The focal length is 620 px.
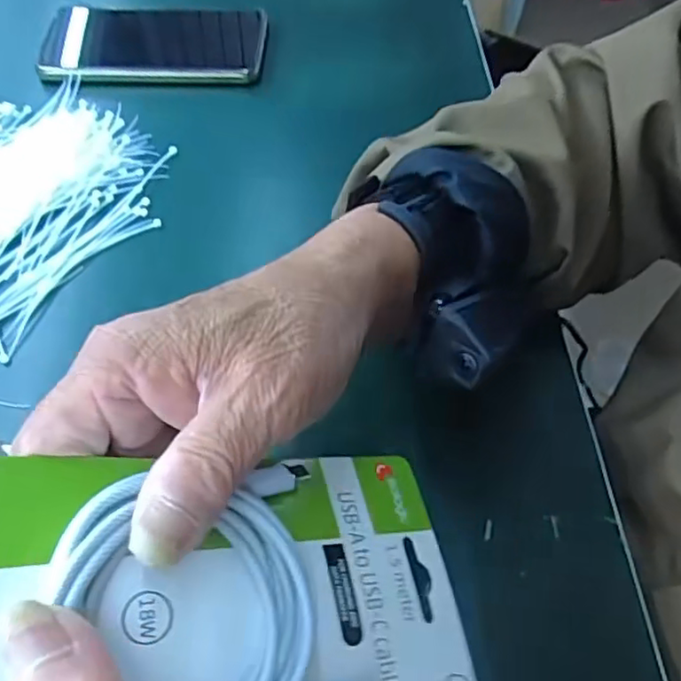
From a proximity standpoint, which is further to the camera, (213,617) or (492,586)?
(492,586)

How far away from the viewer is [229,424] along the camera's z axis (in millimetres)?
180

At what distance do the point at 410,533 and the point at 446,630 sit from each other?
0.037 m

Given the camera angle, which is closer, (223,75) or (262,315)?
(262,315)

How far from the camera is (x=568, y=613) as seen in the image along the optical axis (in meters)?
0.269

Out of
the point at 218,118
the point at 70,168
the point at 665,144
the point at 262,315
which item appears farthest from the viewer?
the point at 218,118

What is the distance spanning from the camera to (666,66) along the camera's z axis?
1.031 feet

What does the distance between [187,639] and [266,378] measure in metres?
0.081

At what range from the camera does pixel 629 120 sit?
313 mm

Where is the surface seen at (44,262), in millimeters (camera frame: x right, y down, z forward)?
(-179, -46, 362)

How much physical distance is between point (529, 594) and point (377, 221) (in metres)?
0.175

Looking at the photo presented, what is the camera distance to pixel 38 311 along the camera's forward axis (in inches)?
13.69

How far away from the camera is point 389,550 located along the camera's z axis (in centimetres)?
22.6

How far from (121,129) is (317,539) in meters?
0.314

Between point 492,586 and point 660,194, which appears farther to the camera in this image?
point 660,194

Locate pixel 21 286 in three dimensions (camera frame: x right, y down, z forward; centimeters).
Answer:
(-18.8, -3.1, 35.2)

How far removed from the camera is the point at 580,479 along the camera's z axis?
0.306 m

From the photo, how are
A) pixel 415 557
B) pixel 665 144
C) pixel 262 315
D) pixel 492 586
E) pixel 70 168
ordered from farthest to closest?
pixel 70 168 → pixel 665 144 → pixel 492 586 → pixel 415 557 → pixel 262 315

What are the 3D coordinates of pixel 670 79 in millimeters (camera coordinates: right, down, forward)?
(147, -115, 311)

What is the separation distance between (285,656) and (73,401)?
101 mm

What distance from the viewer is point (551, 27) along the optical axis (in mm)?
1706

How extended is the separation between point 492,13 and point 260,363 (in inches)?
41.82

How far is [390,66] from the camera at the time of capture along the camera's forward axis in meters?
0.492
